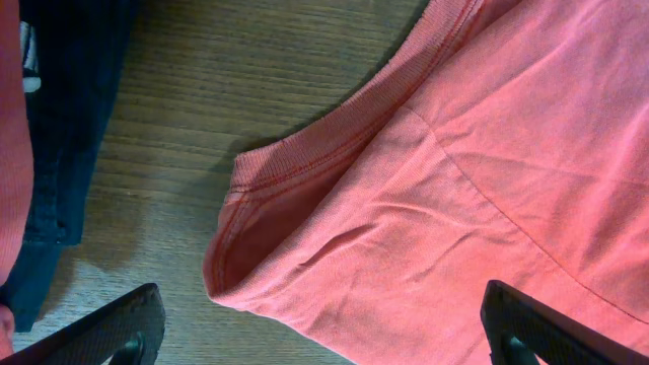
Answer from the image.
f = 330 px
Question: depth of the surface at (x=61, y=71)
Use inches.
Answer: 4.4 in.

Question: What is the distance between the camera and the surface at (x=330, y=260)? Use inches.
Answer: 6.5 in.

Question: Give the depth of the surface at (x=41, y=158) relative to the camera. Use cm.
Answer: 11.4 cm.

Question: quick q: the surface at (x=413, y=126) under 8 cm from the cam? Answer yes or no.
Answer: No.

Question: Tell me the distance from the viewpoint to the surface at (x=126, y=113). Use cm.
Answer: 14.3 cm.

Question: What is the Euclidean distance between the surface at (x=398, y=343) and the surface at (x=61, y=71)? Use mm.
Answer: 193 mm.

